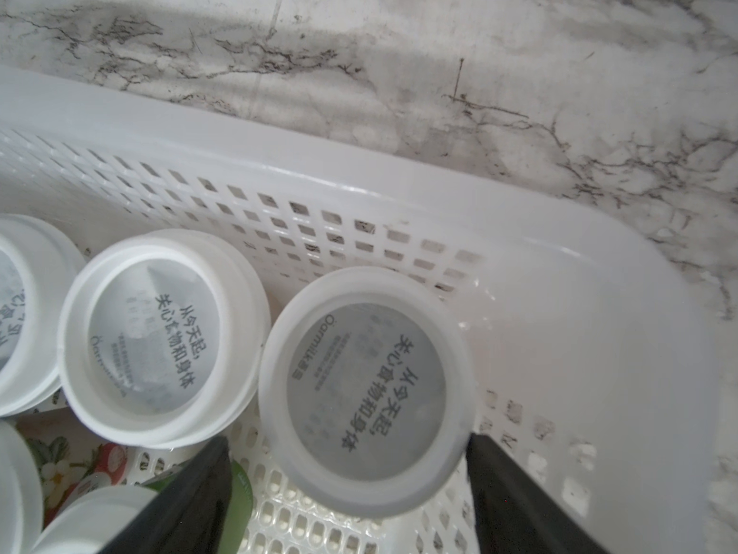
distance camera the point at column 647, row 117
Approximately 19.2 cm
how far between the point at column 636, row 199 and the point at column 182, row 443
Approximately 24.1 cm
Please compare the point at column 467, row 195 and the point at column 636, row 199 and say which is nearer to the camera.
The point at column 467, row 195
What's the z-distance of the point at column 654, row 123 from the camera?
Approximately 19.2 cm
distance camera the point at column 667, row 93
Approximately 19.3 cm
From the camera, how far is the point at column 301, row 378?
Approximately 9.0 cm
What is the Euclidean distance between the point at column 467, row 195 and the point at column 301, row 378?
Approximately 6.3 cm
